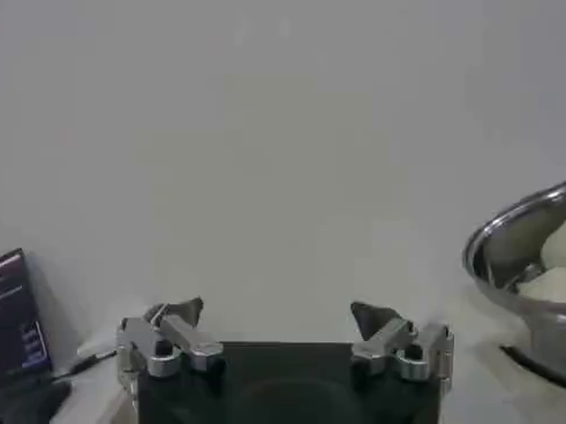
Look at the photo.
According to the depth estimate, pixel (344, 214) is 70.0 centimeters from the camera.
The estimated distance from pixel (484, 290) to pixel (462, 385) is 26.1 centimeters.
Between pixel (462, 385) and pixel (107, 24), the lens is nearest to pixel (462, 385).
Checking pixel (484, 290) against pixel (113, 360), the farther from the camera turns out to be pixel (113, 360).
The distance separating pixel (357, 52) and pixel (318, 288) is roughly 42.5 centimeters.
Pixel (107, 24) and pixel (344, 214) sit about 56.2 centimeters from each other.
